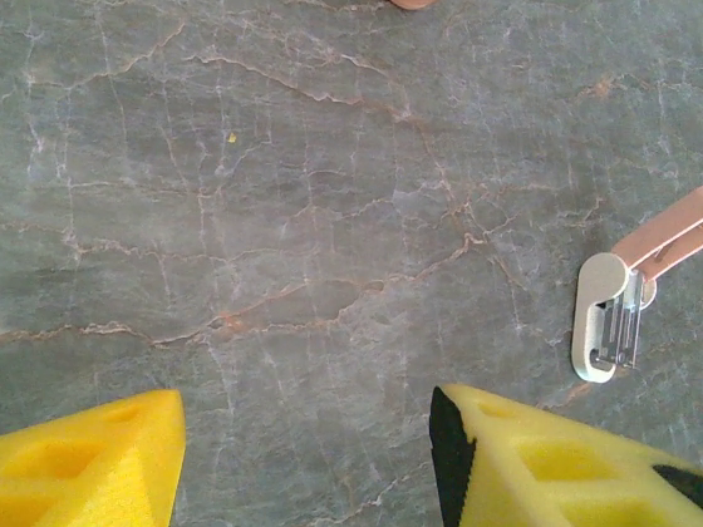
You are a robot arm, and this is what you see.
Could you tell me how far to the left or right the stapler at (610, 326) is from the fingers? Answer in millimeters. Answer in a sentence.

The lateral offset of the stapler at (610, 326) from the gripper fingertips is 156 mm to the right.

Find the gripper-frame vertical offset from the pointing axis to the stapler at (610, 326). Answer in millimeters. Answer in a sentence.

The up/down move of the end effector in its own frame that lines it up with the stapler at (610, 326) is 82 mm down.

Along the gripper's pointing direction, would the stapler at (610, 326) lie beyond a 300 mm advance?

No.

